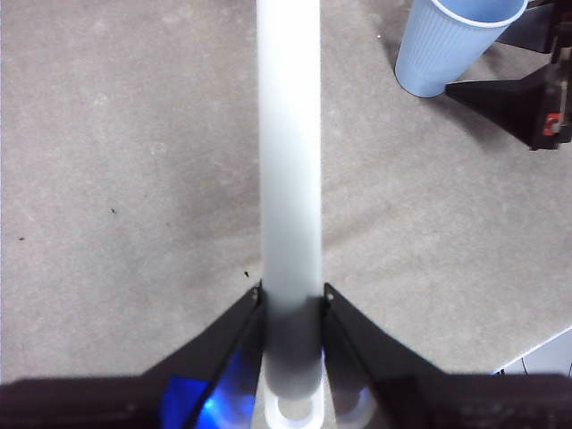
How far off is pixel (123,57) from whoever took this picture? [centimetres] 39.1 cm
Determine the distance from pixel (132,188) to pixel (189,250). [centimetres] 7.6 cm
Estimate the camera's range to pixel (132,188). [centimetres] 34.8 cm
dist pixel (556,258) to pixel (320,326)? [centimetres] 31.9 cm
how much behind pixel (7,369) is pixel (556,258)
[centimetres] 5.8 cm
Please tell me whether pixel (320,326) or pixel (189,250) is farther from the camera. pixel (189,250)
